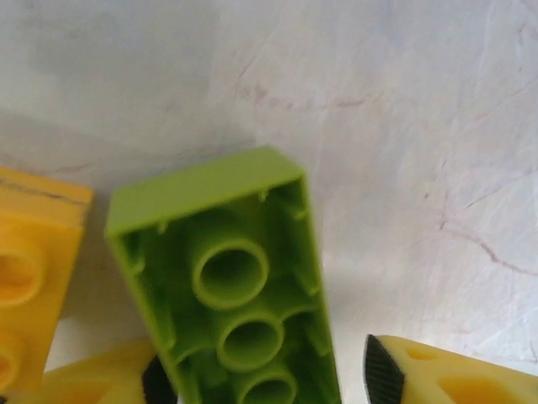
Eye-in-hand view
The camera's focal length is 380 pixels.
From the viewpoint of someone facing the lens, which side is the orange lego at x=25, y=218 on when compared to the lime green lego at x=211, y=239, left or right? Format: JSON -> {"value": "right"}
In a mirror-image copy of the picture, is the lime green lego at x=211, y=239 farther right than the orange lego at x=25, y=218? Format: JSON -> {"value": "no"}
